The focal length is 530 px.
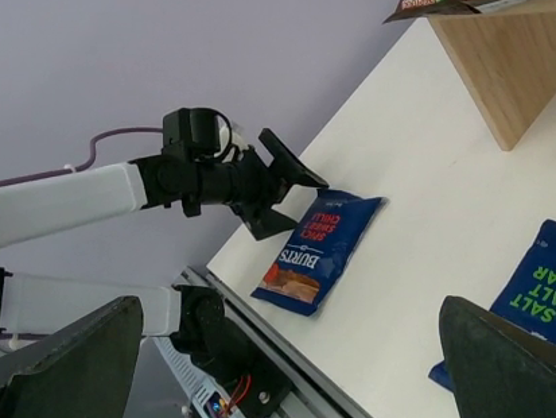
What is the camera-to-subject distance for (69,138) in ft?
2.709

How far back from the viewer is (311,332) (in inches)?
26.08

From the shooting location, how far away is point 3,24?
0.750 meters

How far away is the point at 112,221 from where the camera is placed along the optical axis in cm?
89.0

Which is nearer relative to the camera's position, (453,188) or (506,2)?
(506,2)

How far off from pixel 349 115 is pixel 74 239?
0.514 m

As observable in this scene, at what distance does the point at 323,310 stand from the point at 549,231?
28.8 centimetres

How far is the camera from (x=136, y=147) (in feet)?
2.873

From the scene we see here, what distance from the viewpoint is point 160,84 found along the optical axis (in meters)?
0.870

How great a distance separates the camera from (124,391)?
13.4 centimetres

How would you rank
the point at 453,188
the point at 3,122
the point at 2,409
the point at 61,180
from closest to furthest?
the point at 2,409 → the point at 61,180 → the point at 453,188 → the point at 3,122

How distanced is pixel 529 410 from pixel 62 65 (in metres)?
0.832

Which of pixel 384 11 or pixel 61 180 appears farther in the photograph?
pixel 384 11

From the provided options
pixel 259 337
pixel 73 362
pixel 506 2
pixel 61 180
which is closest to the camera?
pixel 73 362

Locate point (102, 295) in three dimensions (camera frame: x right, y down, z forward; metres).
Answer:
(-0.181, 0.090, 0.547)

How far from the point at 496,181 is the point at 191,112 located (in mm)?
379

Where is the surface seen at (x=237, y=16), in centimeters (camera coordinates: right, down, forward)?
(-6.7, -32.1, 90.2)

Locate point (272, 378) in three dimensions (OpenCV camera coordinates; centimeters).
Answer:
(-0.7, 20.9, 64.2)

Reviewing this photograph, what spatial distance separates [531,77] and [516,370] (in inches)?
24.25

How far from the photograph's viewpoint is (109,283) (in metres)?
0.565

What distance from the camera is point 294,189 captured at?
907 millimetres

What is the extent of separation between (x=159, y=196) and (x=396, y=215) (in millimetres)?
308

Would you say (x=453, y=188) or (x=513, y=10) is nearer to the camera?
(x=513, y=10)
